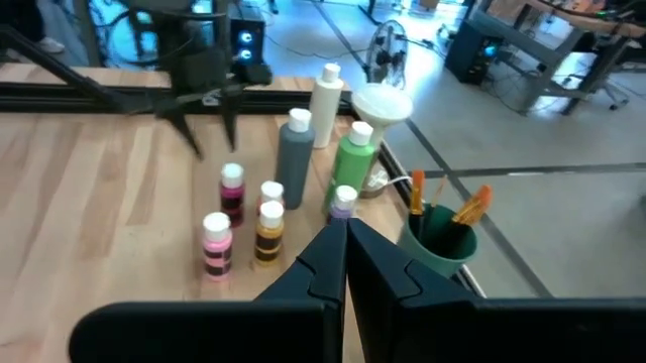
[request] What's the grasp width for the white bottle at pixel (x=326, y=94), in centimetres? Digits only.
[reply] 5.1
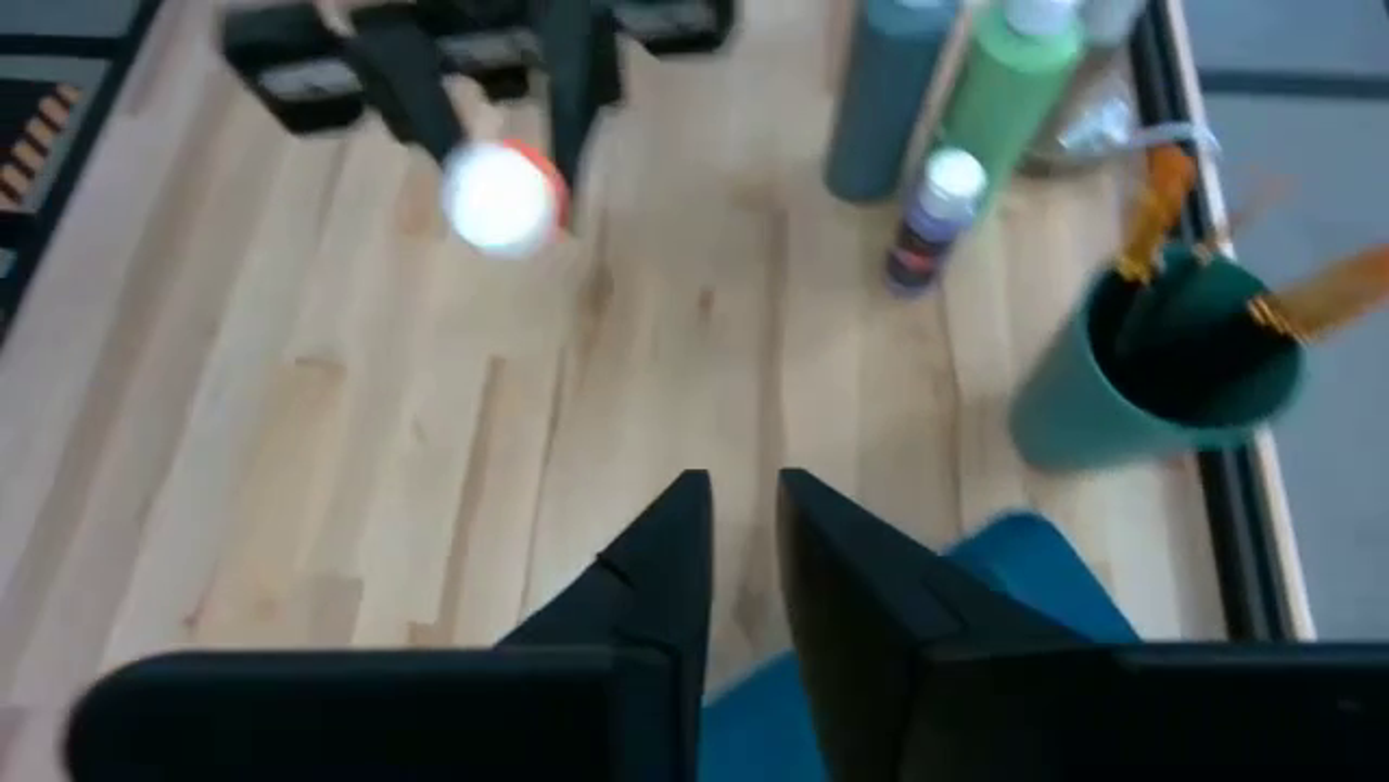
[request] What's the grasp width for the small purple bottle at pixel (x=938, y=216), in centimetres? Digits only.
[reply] 3.0
